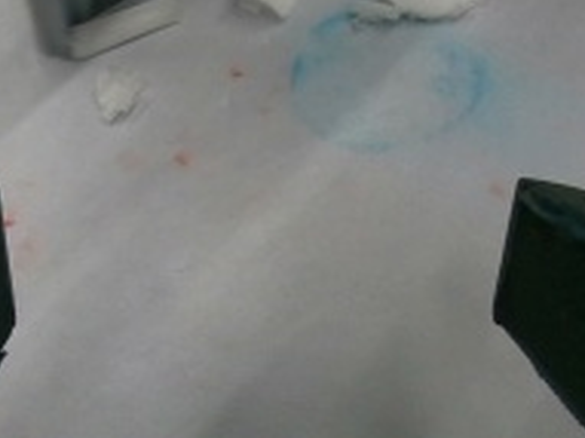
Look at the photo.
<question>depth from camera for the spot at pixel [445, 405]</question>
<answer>12.0 cm</answer>
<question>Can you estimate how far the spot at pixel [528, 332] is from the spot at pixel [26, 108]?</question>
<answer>14.0 cm</answer>
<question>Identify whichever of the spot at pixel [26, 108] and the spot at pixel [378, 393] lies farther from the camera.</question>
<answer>the spot at pixel [26, 108]</answer>
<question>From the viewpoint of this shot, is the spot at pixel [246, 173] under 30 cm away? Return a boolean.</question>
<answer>true</answer>
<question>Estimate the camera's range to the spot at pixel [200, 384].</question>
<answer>12.6 cm</answer>
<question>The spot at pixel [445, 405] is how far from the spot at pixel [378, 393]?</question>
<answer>1.2 cm</answer>
